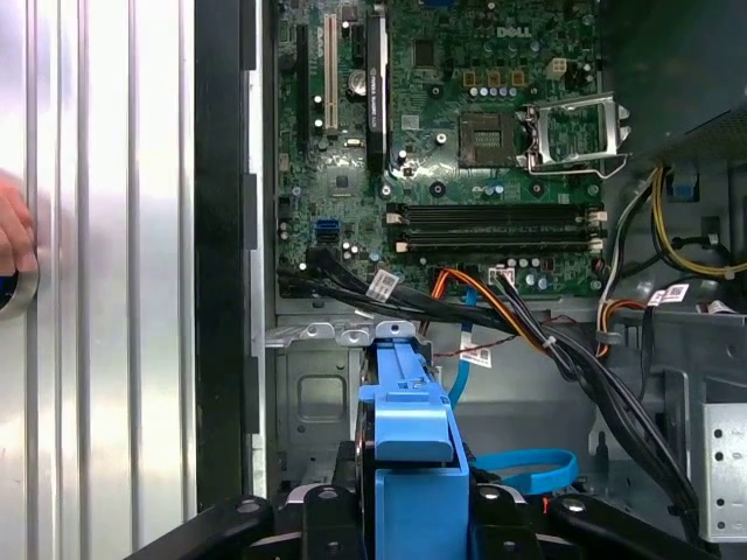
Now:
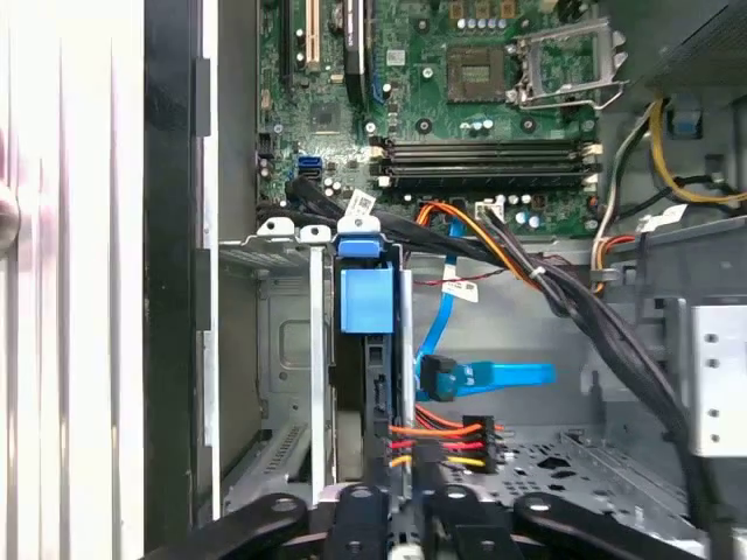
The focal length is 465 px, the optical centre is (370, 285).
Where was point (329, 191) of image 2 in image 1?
[347, 255]
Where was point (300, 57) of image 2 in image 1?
[318, 123]
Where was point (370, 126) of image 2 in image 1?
[386, 189]
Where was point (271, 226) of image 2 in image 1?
[312, 331]
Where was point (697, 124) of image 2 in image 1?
[694, 187]
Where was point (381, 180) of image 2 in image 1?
[398, 245]
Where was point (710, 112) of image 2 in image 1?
[706, 176]
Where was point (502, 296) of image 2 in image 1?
[512, 355]
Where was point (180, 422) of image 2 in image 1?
hidden
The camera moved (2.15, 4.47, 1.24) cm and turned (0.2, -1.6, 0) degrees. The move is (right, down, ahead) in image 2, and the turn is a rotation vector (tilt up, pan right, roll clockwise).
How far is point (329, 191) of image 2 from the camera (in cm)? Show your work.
In image 1: (347, 255)
Lens distortion: small
Without the rotation = (347, 255) rotated by (-0.2, 1.6, 0) degrees = (360, 257)
Shift in y = 257 - 191 = 66 px
Pixels from centre = 257 - 285 = -28 px
Depth = (focal length * move down - pixels from centre * move ahead) / shift = (465 * 4.47 - (-28) * 1.24) / 66 = (2078.55 - (-34.72)) / 66 = 2113.27 / 66 = 32.0 cm
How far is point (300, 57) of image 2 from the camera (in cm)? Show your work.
In image 1: (318, 123)
Lens distortion: small
Without the rotation = (318, 123) rotated by (-0.2, 1.6, 0) degrees = (331, 125)
Shift in y = 125 - 57 = 68 px
Pixels from centre = 125 - 285 = -160 px
Depth = (focal length * move down - pixels from centre * move ahead) / shift = (465 * 4.47 - (-160) * 1.24) / 68 = (2078.55 - (-198.4)) / 68 = 2276.95 / 68 = 33.5 cm
